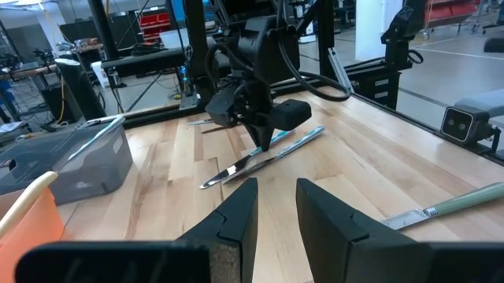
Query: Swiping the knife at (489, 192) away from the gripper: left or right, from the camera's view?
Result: right
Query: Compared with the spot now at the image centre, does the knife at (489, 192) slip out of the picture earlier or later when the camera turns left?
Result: earlier
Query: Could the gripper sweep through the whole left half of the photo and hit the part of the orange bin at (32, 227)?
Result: yes
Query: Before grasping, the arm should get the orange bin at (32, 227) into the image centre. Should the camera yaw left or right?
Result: left
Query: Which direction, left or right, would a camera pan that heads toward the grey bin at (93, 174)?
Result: left
